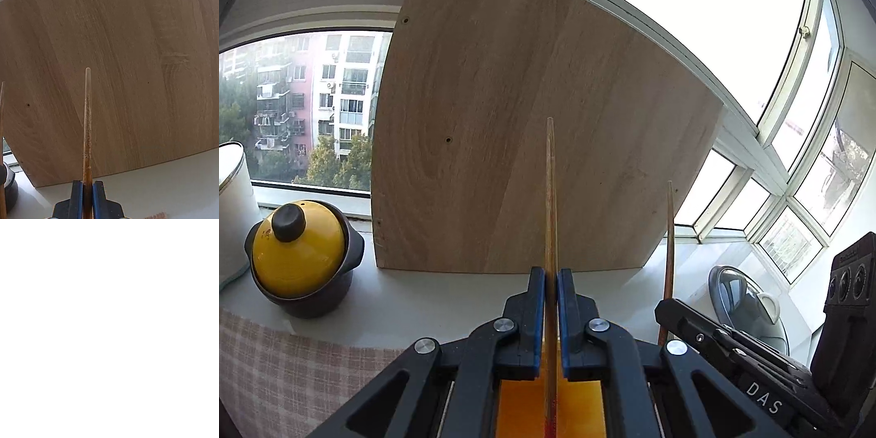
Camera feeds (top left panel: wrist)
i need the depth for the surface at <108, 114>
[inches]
roughly 13.7 inches

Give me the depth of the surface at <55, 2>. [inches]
roughly 10.4 inches

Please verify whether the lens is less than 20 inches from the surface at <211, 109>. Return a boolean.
true

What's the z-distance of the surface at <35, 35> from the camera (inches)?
roughly 11.1 inches

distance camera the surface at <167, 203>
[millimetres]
roughly 314 millimetres

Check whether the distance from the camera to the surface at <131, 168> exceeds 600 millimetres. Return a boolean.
false

